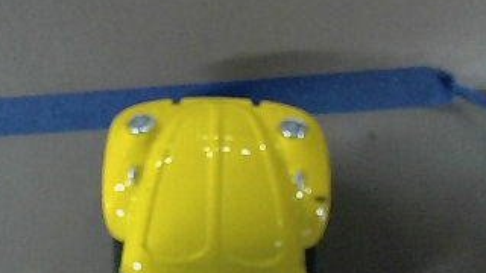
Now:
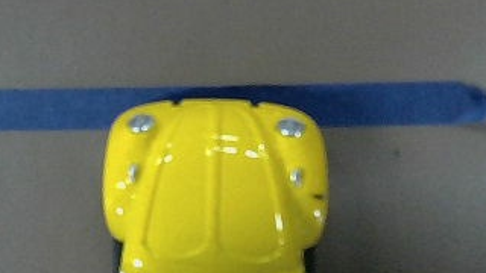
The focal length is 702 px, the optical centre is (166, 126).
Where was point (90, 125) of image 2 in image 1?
[87, 126]
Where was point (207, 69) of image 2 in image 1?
[191, 68]
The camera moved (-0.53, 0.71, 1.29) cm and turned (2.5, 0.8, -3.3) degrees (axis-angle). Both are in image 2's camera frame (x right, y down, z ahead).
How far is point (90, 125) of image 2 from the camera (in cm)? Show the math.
In image 1: (87, 126)
Lens distortion: small
Corrected for the turn = (87, 126) rotated by (-2.5, -0.8, 3.3) degrees = (76, 152)
Disparity in y = 152 - 125 = 27 px
Pixels from centre = 152 - 126 = 26 px
Depth = (focal length * move down - pixels from centre * move ahead) / disparity = (702 * 0.71 - 26 * 1.29) / 27 = (498.42 - 33.54) / 27 = 464.88 / 27 = 17.2 cm
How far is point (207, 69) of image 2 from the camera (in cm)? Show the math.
In image 1: (191, 68)
Lens distortion: small
Corrected for the turn = (191, 68) rotated by (-2.5, -0.8, 3.3) degrees = (184, 100)
Disparity in y = 100 - 69 = 31 px
Pixels from centre = 100 - 126 = -26 px
Depth = (focal length * move down - pixels from centre * move ahead) / disparity = (702 * 0.71 - (-26) * 1.29) / 31 = (498.42 - (-33.54)) / 31 = 531.96 / 31 = 17.2 cm
